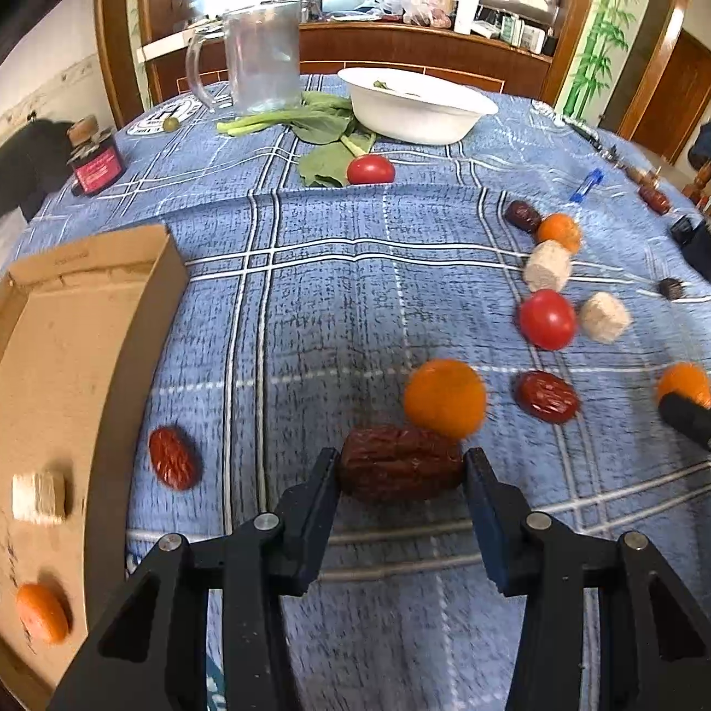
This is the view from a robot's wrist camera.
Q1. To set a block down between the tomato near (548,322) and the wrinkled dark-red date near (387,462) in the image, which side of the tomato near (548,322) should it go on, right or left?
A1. left

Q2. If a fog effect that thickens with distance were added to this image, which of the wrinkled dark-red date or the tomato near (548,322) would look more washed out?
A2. the tomato

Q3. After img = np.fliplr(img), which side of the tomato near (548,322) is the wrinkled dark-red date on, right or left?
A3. right

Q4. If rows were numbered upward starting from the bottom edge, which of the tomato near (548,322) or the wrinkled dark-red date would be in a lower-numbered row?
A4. the wrinkled dark-red date

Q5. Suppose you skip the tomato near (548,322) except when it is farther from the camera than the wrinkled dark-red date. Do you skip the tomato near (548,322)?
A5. no

